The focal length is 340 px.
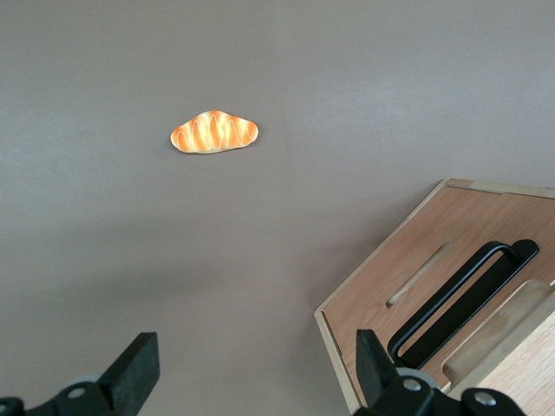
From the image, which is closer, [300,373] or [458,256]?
[458,256]

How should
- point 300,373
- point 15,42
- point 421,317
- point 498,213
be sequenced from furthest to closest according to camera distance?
point 300,373
point 15,42
point 498,213
point 421,317

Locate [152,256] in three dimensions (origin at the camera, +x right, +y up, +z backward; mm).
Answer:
(-216, -74, -567)

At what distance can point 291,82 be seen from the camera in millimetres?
538

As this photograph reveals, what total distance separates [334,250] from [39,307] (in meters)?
0.512

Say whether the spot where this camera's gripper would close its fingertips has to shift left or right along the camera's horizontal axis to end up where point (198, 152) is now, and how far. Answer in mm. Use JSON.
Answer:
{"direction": "left", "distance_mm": 119}

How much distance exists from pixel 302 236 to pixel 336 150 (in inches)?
6.17

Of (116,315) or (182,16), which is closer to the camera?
(182,16)

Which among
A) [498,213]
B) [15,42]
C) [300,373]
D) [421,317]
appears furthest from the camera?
[300,373]

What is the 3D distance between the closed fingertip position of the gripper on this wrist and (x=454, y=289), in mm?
248

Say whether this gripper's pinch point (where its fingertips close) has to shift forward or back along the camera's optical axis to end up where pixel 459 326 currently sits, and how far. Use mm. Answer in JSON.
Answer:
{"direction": "forward", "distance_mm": 164}

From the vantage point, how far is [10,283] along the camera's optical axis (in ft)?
1.826

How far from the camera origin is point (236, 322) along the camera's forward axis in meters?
0.598

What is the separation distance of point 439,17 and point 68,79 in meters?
0.593

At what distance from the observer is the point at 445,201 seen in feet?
1.734

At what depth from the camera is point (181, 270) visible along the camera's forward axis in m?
0.575

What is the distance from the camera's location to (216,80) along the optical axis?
52.9 centimetres

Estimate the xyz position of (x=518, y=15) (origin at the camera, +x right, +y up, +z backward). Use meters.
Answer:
(0.389, 0.323, -0.549)

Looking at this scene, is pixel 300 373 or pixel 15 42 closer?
pixel 15 42

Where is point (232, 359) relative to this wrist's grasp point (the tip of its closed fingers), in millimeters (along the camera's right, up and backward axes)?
(-74, -213, -445)

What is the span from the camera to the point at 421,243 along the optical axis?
19.60 inches

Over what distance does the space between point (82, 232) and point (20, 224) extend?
97 mm

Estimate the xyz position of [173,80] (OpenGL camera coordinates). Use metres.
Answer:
(-0.167, 0.208, -0.523)

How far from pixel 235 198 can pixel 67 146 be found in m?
0.276

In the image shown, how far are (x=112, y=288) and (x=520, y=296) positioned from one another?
574mm

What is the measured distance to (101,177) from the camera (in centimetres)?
53.9

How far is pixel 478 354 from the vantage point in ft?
0.987
